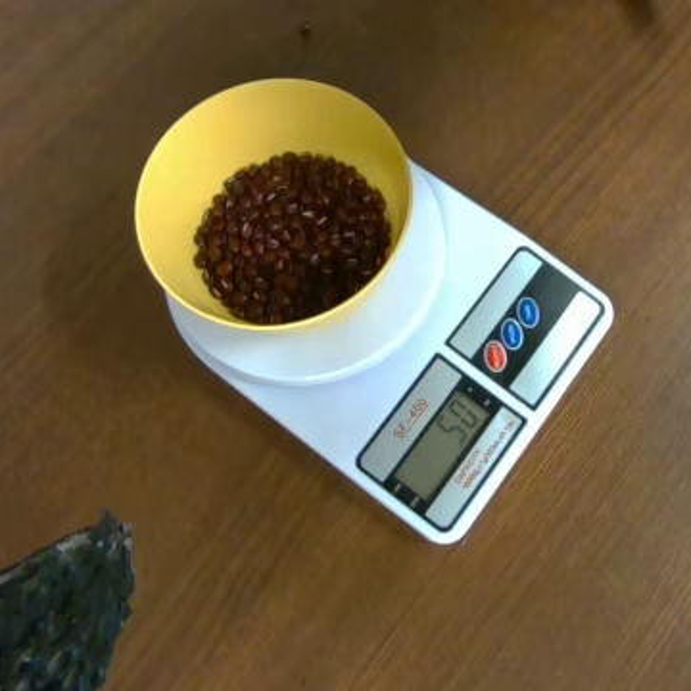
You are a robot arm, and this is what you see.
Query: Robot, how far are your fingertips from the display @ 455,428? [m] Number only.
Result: 0.211
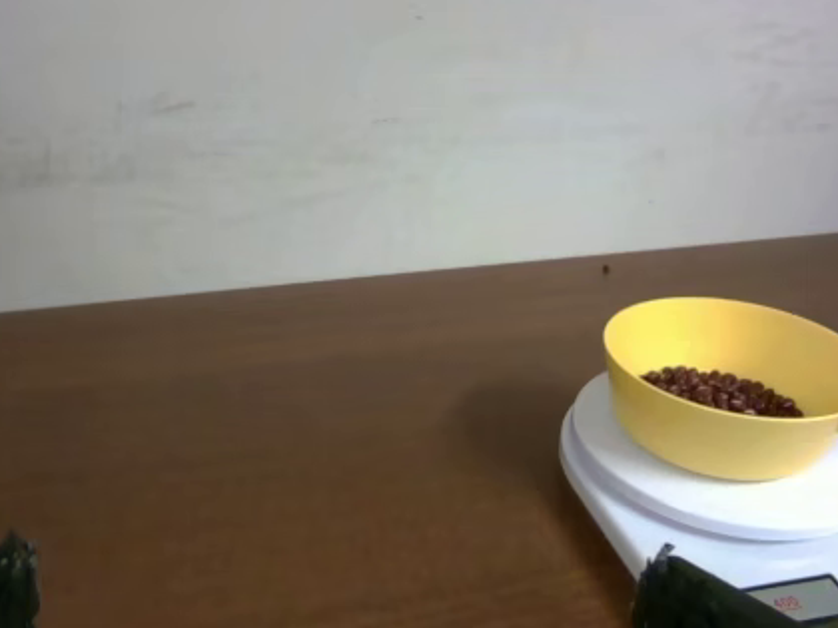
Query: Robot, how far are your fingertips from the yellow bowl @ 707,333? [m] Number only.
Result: 0.349
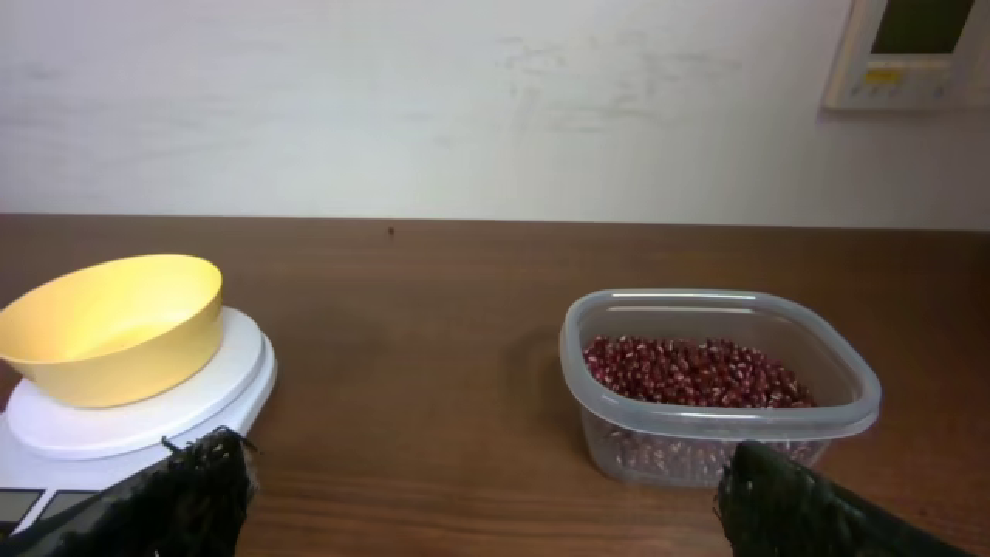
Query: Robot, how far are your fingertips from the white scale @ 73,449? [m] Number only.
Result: 0.295
